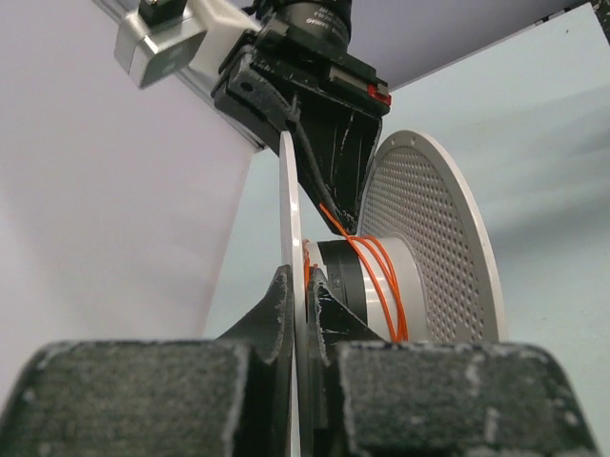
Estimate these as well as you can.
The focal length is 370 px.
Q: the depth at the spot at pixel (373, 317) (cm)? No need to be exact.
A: 18
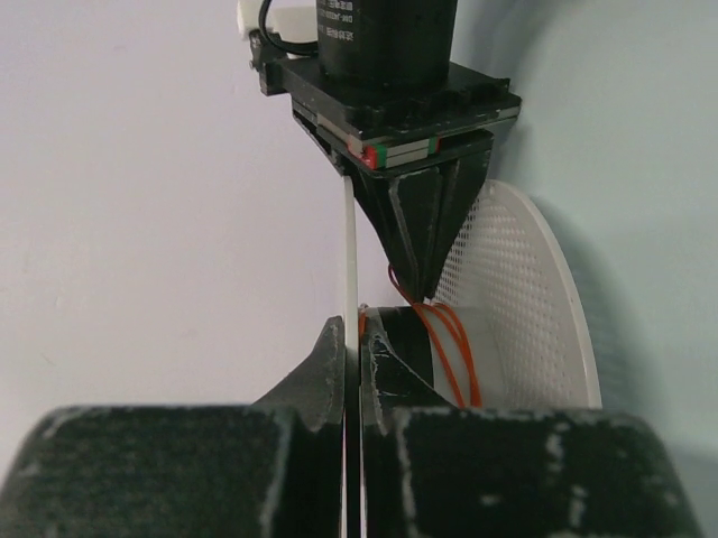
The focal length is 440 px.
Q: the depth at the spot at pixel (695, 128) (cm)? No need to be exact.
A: 11
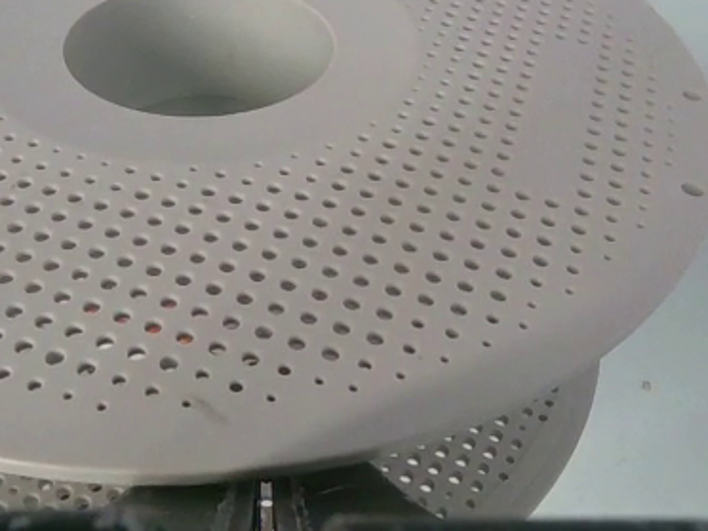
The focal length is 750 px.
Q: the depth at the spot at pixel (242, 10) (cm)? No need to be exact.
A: 17
